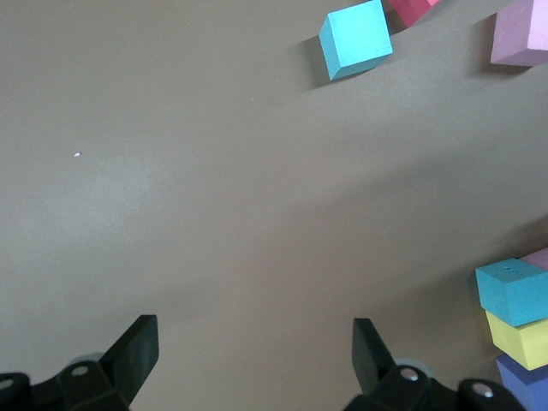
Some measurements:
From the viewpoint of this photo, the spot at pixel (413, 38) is 42.4 centimetres away.
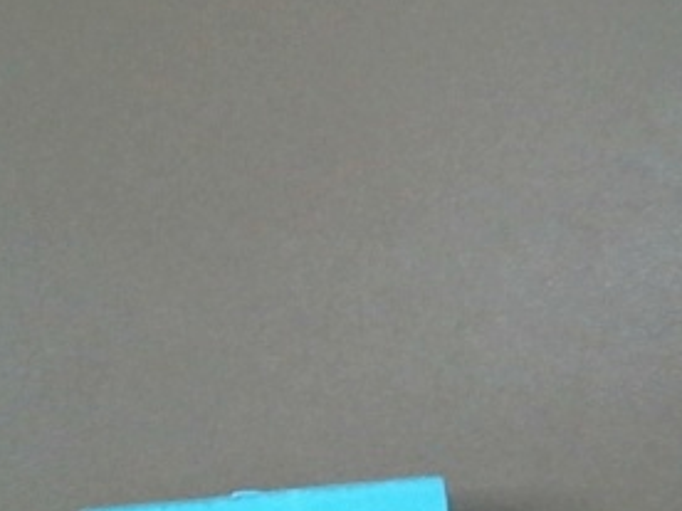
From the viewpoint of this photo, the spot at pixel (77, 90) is 23.6 centimetres away.
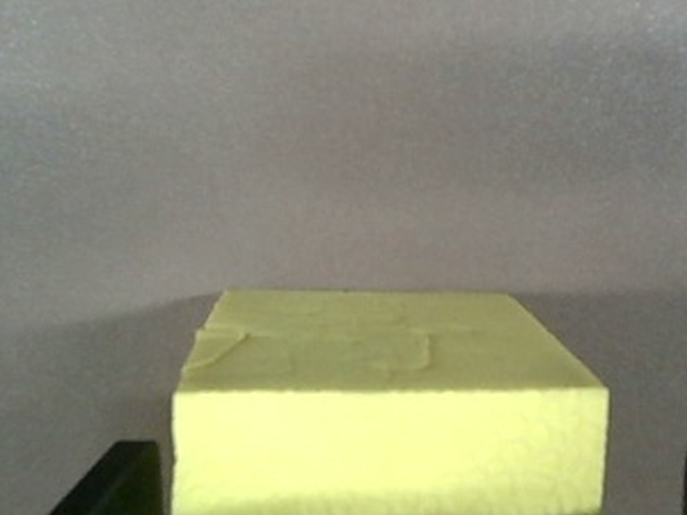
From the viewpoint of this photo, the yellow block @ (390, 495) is 12.7 centimetres away.
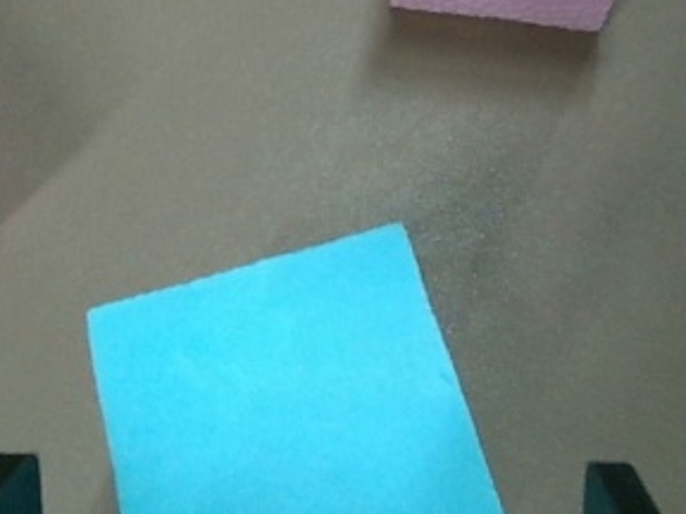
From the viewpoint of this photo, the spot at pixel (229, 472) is 15.2 centimetres away.
